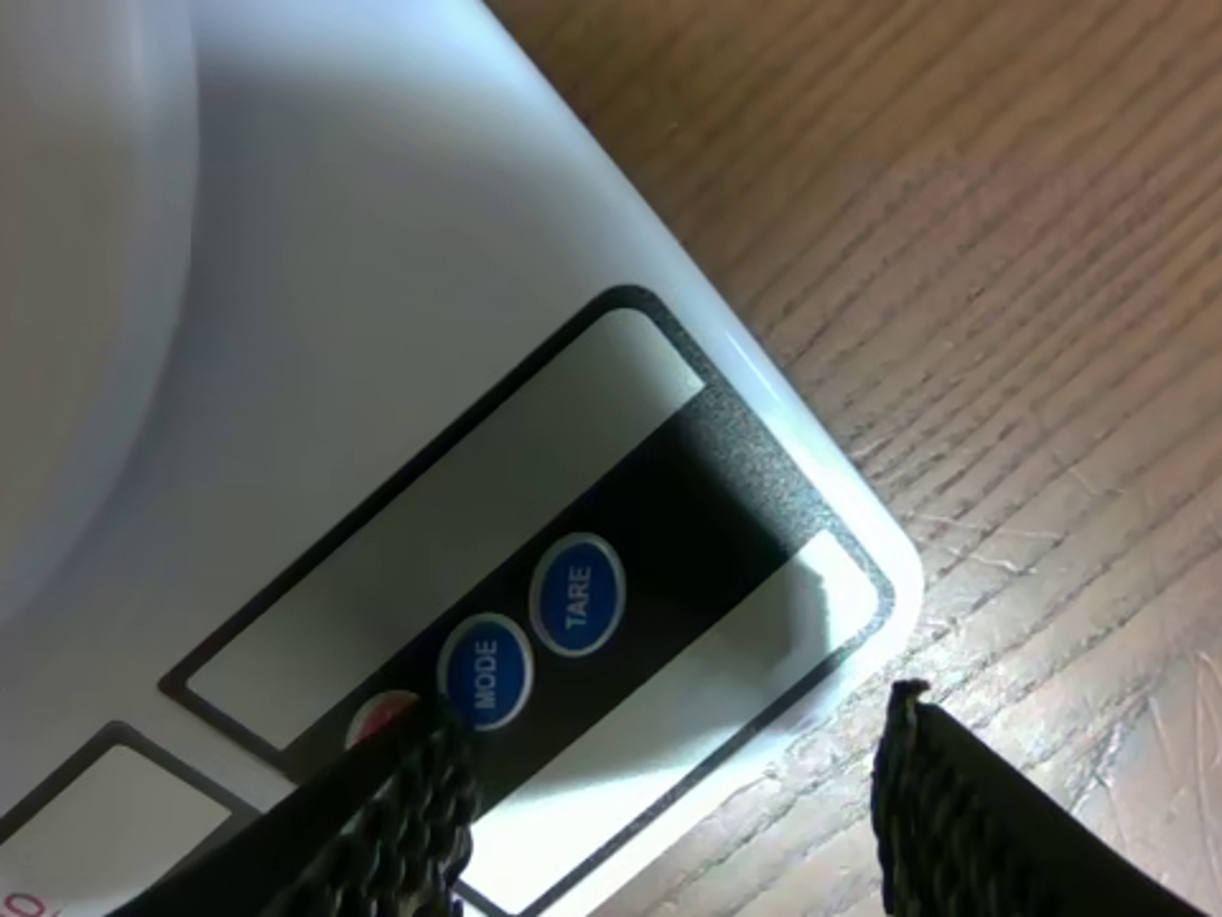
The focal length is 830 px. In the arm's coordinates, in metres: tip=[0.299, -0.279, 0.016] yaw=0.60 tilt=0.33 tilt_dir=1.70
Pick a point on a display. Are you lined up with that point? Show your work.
Display: pixel (436, 520)
Spot straight below the gripper: (665, 717)
Error right in the image ≈ -0.027 m
Error up in the image ≈ 0.027 m
Image right, in the arm's axes = (cos(yaw), sin(yaw)) = (cos(0.60), sin(0.60)) = (0.825, 0.565)
Image up, in the arm's axes = (-sin(yaw), cos(yaw)) = (-0.565, 0.825)
Move = error right · image right + error up · image up = -0.027 · (0.825, 0.565) + 0.027 · (-0.565, 0.825) = (-0.038, 0.007) m
Target = tip + move = (0.299, -0.279) + (-0.038, 0.007) = (0.261, -0.272) m
Distance to move = √((-0.038)² + 0.007²) = 0.039 m
Lined up (within 0.02 m)? 0.039 ≥ 0.02, so no
